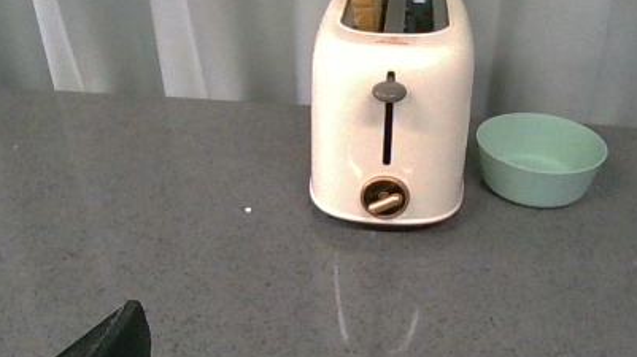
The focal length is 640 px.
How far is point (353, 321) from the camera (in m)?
0.451
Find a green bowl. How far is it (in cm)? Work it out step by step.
Position in the image: (539, 176)
Endpoints: (482, 160), (604, 160)
Size in pixels = 604 - 482 = 122 px
True size ~ 10.9 cm
Depth = focal length * true size / size in pixels = 640 * 10.9 / 122 = 57.2 cm
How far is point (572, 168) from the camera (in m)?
0.621
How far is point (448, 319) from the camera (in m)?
0.453
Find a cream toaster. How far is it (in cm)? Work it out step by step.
Position in the image: (391, 89)
Endpoints: (311, 101), (469, 104)
Size in pixels = sqrt((469 - 311)**2 + (104 - 101)**2) = 158 px
True size ~ 12.1 cm
Depth = focal length * true size / size in pixels = 640 * 12.1 / 158 = 49.0 cm
